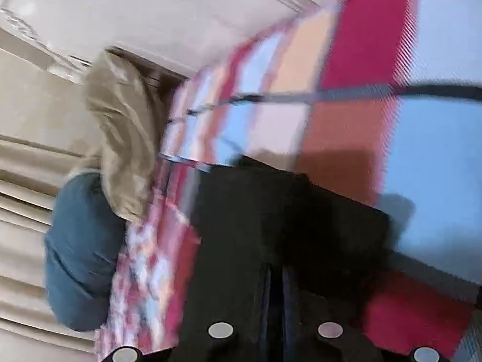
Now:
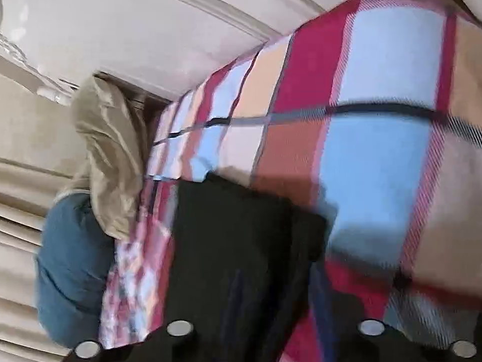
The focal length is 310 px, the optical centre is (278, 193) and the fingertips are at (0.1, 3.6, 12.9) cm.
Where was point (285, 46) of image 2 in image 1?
[329, 17]
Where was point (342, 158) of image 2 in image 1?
[417, 147]
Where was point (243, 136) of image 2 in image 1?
[278, 115]
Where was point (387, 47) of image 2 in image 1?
[465, 23]
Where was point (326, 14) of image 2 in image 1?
out of view
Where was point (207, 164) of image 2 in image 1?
[234, 145]
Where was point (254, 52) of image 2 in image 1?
[286, 23]
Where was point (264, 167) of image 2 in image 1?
[309, 152]
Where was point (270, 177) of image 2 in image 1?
[316, 164]
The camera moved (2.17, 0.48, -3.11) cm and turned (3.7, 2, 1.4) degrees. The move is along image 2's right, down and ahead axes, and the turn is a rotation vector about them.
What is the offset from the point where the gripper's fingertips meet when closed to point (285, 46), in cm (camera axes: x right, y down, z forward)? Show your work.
Same point in image 1: (329, 17)
Lens distortion: too large to triangulate
Depth ≈ 22.9 cm
Right of the camera ≈ 0.6 cm
Down from the camera ≈ -11.7 cm
Offset = (right, down, depth) - fingertips = (0.6, -11.7, 22.9) - (0.1, 3.6, 12.9) = (0.5, -15.3, 10.0) cm
Would the fingertips close on that exact spot? no
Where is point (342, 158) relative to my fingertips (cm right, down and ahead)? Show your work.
Same point in image 1: (417, 147)
Lens distortion: too large to triangulate
Depth ≈ 15.7 cm
Right of the camera = (x - centre x) · depth / focal length = (342 - 278) · 15.7 / 310 = 3.2 cm
Down from the camera = (y - centre y) · depth / focal length = (158 - 193) · 15.7 / 310 = -1.8 cm
Offset = (right, down, depth) - fingertips = (3.2, -1.8, 15.7) - (0.1, 3.6, 12.9) = (3.1, -5.4, 2.8) cm
Would the fingertips close on that exact spot? no
